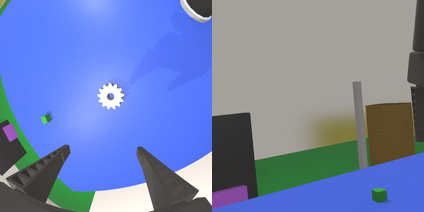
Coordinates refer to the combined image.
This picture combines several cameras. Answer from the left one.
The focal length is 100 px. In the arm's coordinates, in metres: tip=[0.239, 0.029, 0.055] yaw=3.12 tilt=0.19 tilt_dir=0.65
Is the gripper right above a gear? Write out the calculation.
Gear: pixel (108, 99)
Where the gripper would land: (116, 112)
Offset right in the picture ≈ -0.013 m
Offset up in the picture ≈ 0.035 m
Picture right, in the arm's axes = (cos(yaw), sin(yaw)) = (cos(3.12), sin(3.12)) = (-1.000, 0.022)
Picture up, in the arm's axes = (-sin(yaw), cos(yaw)) = (-0.022, -1.000)
Move = offset right × picture right + offset up × picture up = -0.013 × (-1.000, 0.022) + 0.035 × (-0.022, -1.000) = (0.012, -0.035) m
New position = tip + move = (0.239, 0.029) + (0.012, -0.035) = (0.251, -0.006) m
Length of the move = √(0.012² + (-0.035)²) = 0.037 m
Lined up (within 0.02 m)? 0.037 ≥ 0.02, so no
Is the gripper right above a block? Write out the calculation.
Block: pixel (46, 118)
Where the gripper would land: (116, 112)
Offset right in the picture ≈ -0.184 m
Offset up in the picture ≈ -0.022 m
Picture right, in the arm's axes = (cos(yaw), sin(yaw)) = (cos(3.12), sin(3.12)) = (-1.000, 0.022)
Picture up, in the arm's axes = (-sin(yaw), cos(yaw)) = (-0.022, -1.000)
Move = offset right × picture right + offset up × picture up = -0.184 × (-1.000, 0.022) + (-0.022) × (-0.022, -1.000) = (0.184, 0.018) m
New position = tip + move = (0.239, 0.029) + (0.184, 0.018) = (0.423, 0.047) m
Length of the move = √(0.184² + 0.018²) = 0.185 m
Lined up (within 0.02 m)? 0.185 ≥ 0.02, so no
